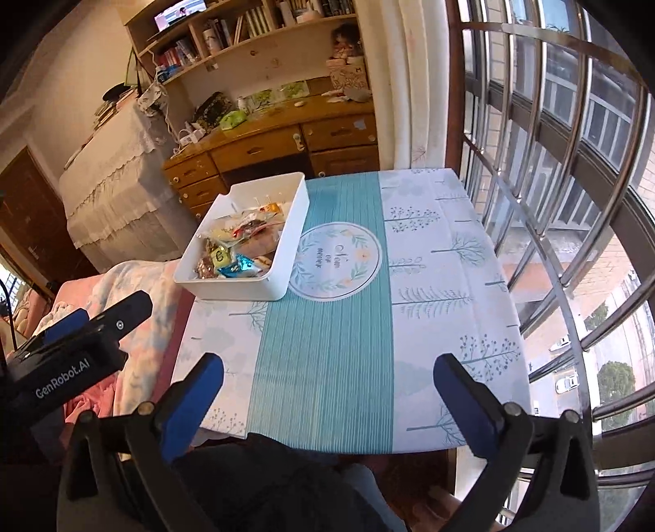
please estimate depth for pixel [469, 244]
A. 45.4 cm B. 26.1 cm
A
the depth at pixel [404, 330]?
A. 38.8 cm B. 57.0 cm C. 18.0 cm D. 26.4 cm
A
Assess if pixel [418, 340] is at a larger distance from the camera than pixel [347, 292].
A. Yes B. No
B
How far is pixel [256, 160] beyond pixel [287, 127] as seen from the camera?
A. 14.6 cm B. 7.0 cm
A
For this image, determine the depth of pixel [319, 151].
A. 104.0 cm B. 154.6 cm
A
